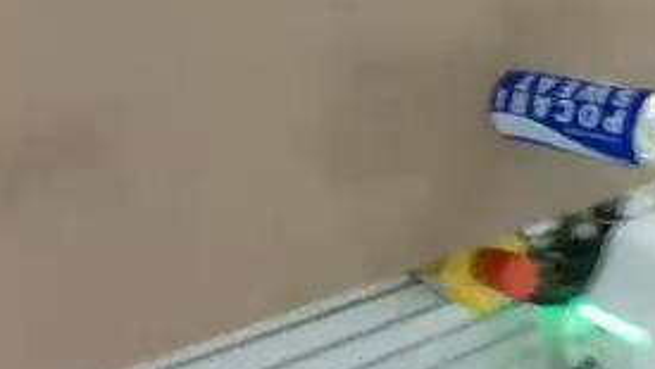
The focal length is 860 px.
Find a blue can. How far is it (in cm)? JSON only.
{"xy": [608, 122], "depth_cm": 55.8}
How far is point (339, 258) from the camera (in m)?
0.564
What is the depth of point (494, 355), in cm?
87.7
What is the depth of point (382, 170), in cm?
57.0
